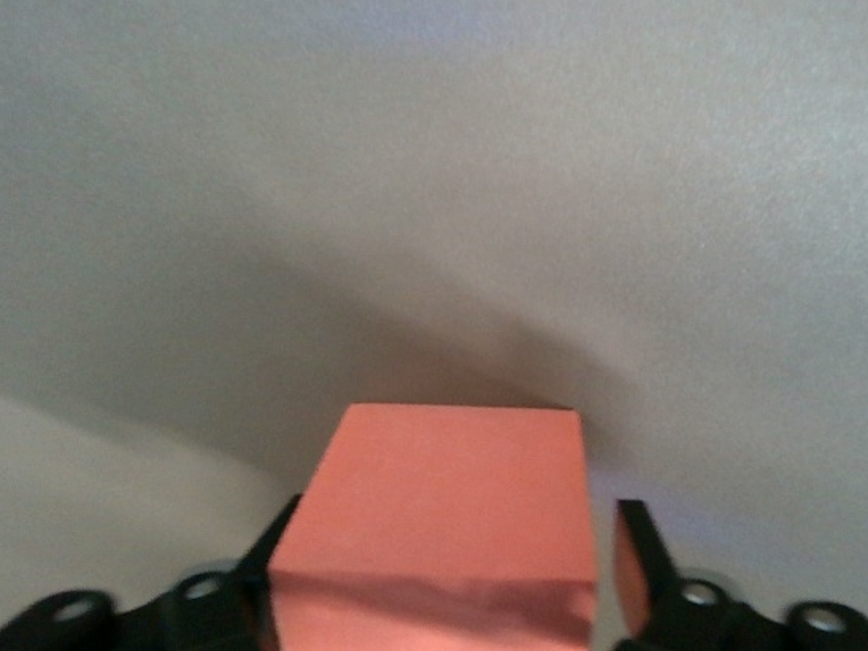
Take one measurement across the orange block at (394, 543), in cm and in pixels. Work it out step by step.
Physical span ~ 5.8 cm
Edges: (281, 543), (592, 543)
Span in pixels = 592 - 281 = 311 px
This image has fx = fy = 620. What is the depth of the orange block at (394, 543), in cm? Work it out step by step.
Distance from the camera = focal length * physical span / span in pixels = 620 * 5.8 / 311 = 11.6 cm
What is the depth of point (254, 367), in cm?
16.2
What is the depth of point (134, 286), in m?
0.15
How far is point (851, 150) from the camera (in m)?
0.13
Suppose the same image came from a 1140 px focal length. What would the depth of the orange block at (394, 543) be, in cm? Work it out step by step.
Distance from the camera = focal length * physical span / span in pixels = 1140 * 5.8 / 311 = 21.3 cm
